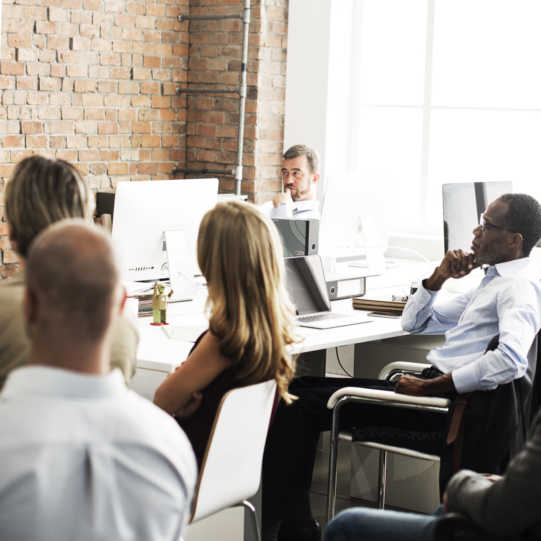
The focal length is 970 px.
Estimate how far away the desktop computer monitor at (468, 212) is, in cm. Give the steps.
Endpoints: (469, 182), (469, 251)
True size ≈ 29.2 cm
Apparent size = 251 - 182 = 69 px
Distance = focal length · true size / apparent size = 970 · 29.2 / 69 = 410.5 cm
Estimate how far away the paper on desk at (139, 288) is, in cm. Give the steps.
Endpoints: (122, 283), (153, 284)
True size ≈ 12.9 cm
Apparent size = √((153 - 122)² + (284 - 283)²) = 31 px
Distance = focal length · true size / apparent size = 970 · 12.9 / 31 = 403.6 cm
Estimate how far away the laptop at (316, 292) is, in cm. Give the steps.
Endpoints: (295, 320), (370, 320)
True size ≈ 28.2 cm
Apparent size = 370 - 295 = 75 px
Distance = focal length · true size / apparent size = 970 · 28.2 / 75 = 364.7 cm
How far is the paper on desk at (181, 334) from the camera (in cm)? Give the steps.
Endpoints: (160, 327), (207, 328)
True size ≈ 15.4 cm
Apparent size = √((207 - 160)² + (328 - 327)²) = 47 px
Distance = focal length · true size / apparent size = 970 · 15.4 / 47 = 317.8 cm
